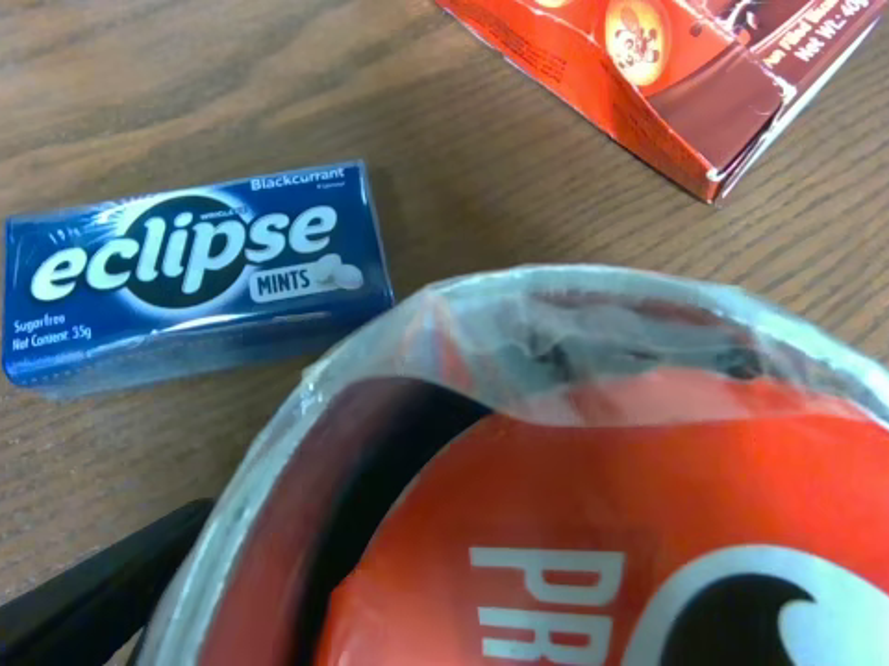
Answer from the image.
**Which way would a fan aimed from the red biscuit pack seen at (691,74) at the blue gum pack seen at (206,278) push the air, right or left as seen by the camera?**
left

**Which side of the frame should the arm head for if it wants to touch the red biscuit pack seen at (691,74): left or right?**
right

